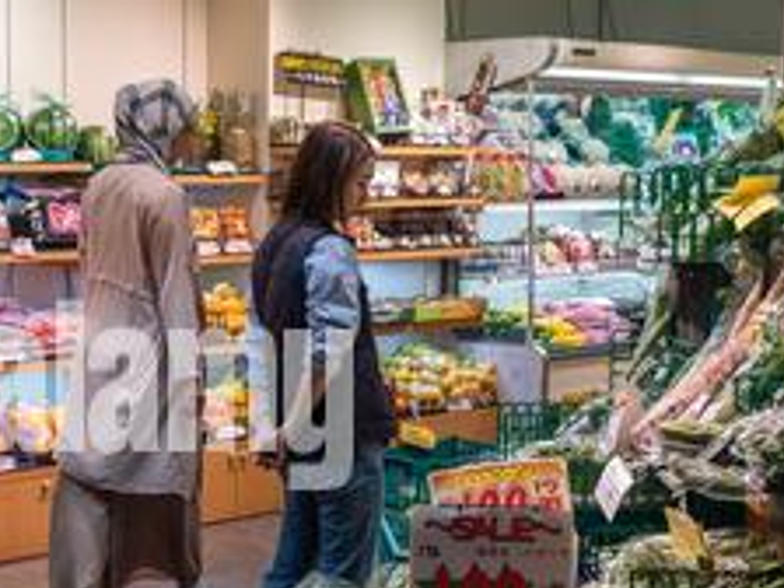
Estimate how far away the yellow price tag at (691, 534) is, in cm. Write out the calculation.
Opposite edges: (677, 507), (696, 563)
Physical size ≈ 11.0 cm
Size in the image = √((696 − 677)² + (563 − 507)²) = 59 px
Focal length ≈ 1770 px
Distance from the camera = focal length × physical size ÷ size in the image = 1770 × 11.0 ÷ 59 = 330.0 cm
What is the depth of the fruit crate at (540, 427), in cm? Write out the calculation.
Opposite edges: (498, 417), (575, 412)
Physical size ≈ 20.7 cm
Size in the image = √((575 − 498)² + (417 − 412)²) = 77 px
Distance from the camera = focal length × physical size ÷ size in the image = 1770 × 20.7 ÷ 77 = 475.8 cm
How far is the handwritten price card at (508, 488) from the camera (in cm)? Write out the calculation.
Opposite edges: (429, 485), (569, 485)
Physical size ≈ 28.1 cm
Size in the image = 569 − 429 = 140 px
Distance from the camera = focal length × physical size ÷ size in the image = 1770 × 28.1 ÷ 140 = 355.3 cm
